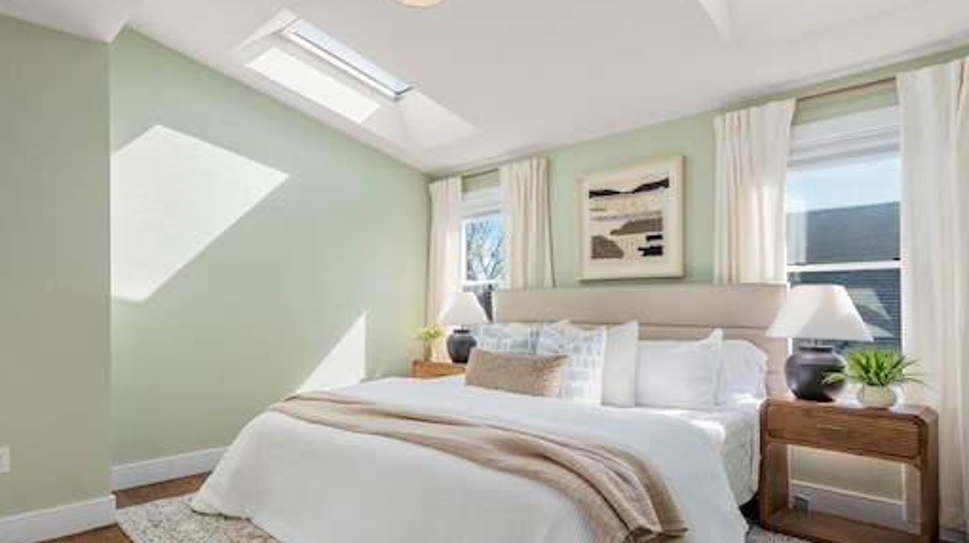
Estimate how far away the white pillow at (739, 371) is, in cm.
302.0
